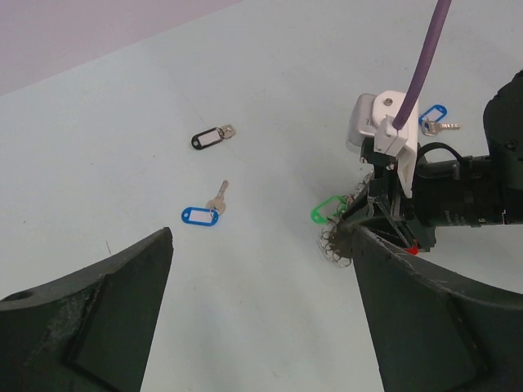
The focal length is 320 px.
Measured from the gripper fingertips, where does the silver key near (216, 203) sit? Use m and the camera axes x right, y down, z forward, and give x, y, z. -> [-0.059, -0.011, 0.261]
